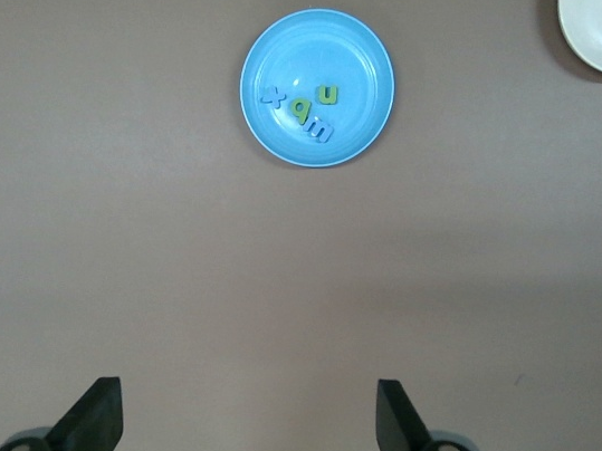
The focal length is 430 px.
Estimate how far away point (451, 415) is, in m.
0.64
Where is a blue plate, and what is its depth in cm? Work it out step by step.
Position in the image: (317, 40)
Edge pixels: (317, 9), (317, 166)
Span in pixels = 166 − 9 = 157 px
Physical span ≈ 20.0 cm
Depth = focal length × physical span ÷ span in pixels = 430 × 20.0 ÷ 157 = 54.8 cm
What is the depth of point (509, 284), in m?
0.61
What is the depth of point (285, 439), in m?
0.66
